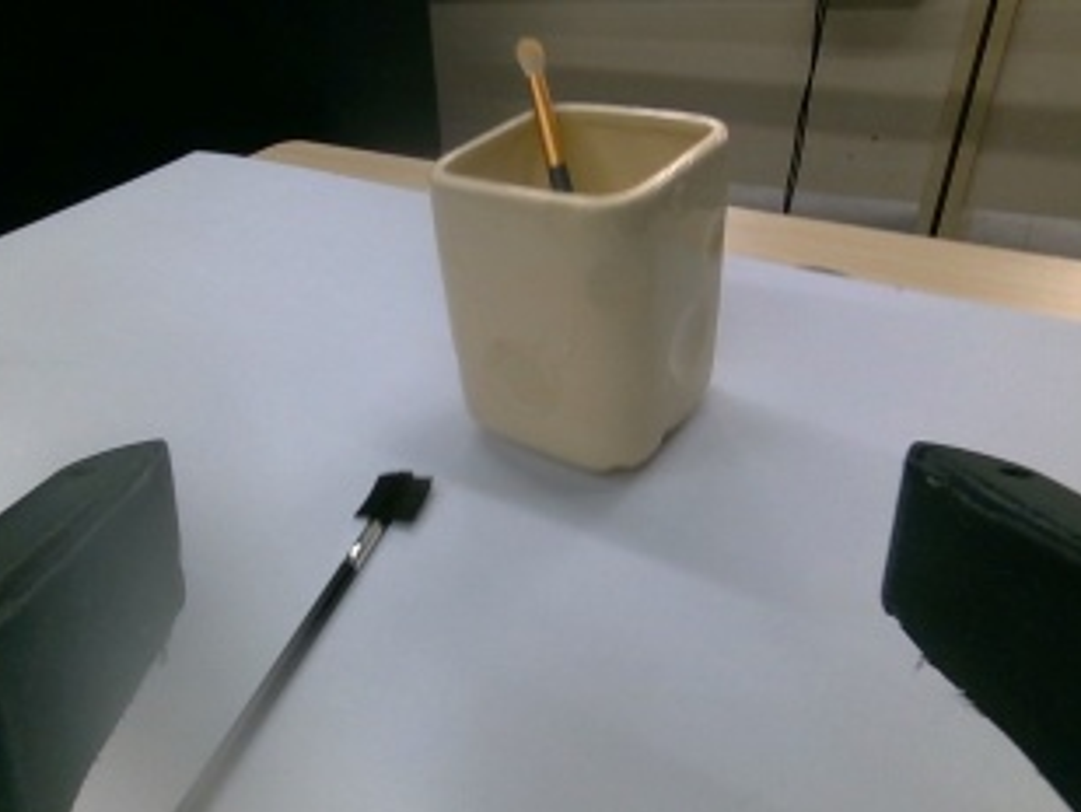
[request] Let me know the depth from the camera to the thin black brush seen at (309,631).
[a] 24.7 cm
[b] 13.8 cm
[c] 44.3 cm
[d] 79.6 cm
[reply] [a]
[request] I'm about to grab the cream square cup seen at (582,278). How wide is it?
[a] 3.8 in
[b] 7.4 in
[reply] [a]
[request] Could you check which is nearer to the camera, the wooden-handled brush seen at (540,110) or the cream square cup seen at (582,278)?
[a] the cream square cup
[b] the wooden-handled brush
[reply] [a]
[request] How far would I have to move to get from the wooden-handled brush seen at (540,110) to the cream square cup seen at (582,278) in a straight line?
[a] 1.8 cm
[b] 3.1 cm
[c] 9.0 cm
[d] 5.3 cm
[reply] [c]
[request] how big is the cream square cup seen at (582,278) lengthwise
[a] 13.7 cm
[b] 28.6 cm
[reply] [a]
